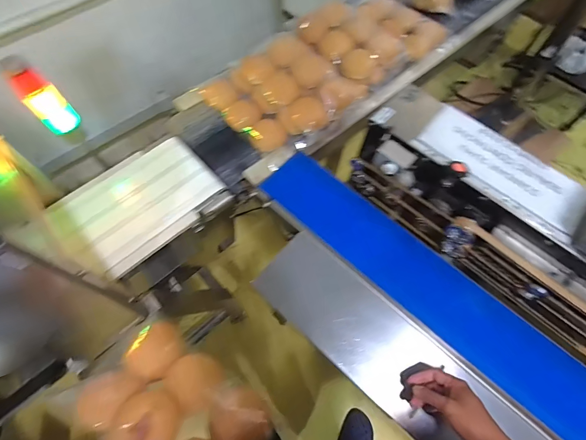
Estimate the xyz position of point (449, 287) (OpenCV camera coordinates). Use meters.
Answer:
(0.328, 0.141, 0.683)

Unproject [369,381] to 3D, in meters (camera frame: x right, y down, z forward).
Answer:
(0.134, 0.283, 0.572)

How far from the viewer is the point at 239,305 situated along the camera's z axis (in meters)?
1.33

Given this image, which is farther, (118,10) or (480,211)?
(118,10)

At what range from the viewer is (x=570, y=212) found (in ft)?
1.80

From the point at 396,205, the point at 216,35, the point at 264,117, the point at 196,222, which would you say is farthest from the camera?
the point at 216,35

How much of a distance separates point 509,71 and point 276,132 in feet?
6.74

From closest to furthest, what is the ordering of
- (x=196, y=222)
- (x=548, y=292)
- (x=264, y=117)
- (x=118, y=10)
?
(x=548, y=292)
(x=196, y=222)
(x=264, y=117)
(x=118, y=10)

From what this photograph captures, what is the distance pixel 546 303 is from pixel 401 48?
0.80m

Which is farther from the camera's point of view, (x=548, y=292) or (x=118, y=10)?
(x=118, y=10)

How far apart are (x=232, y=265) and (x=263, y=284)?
0.86 m

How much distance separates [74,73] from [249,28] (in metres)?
0.68

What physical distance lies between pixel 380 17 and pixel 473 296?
0.89 metres

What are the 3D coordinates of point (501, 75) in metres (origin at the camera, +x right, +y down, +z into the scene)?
(1.373, -0.948, 2.143)

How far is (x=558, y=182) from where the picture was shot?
0.59 metres

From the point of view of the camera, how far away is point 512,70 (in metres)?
2.13

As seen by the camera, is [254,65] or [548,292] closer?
[548,292]

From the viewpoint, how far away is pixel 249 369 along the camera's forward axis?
1.27m

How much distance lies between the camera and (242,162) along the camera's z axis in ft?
2.88

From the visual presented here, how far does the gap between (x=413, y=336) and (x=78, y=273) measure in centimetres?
58.7

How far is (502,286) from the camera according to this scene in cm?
63.1

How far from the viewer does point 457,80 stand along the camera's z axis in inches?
77.35

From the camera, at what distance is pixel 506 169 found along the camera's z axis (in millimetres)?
596
